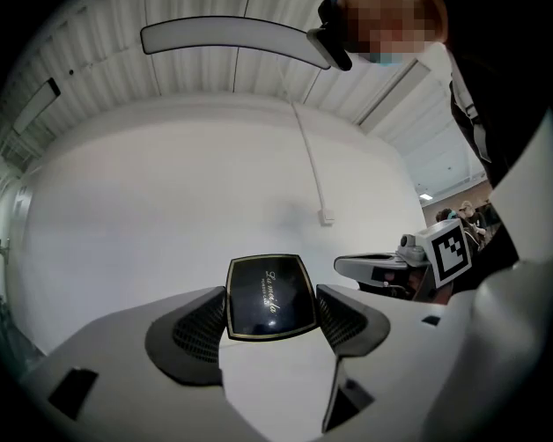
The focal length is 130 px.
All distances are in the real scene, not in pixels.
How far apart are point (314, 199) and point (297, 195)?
0.114m

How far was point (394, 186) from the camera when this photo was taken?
3.821ft

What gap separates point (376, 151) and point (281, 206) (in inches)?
58.45

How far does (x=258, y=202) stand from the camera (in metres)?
0.663

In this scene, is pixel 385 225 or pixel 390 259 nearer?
pixel 390 259

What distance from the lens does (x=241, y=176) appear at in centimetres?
67.6

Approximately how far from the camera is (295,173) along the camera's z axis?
2.561 feet

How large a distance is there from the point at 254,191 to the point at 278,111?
827 millimetres

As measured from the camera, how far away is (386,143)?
1.478 m

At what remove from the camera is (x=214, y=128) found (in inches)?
28.26

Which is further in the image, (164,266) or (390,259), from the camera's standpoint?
(164,266)

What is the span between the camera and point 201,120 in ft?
2.333

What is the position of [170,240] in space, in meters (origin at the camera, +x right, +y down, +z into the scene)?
(-0.477, 0.089, 0.498)

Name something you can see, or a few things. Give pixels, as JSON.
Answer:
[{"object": "long ceiling lamp", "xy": [230, 36]}, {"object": "black compact case", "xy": [269, 296]}]

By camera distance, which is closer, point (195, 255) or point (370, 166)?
point (195, 255)

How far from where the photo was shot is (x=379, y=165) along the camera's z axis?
1.166 meters

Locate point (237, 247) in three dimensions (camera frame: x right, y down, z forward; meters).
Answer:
(-0.176, 0.121, 0.577)

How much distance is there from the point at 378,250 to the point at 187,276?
1177mm
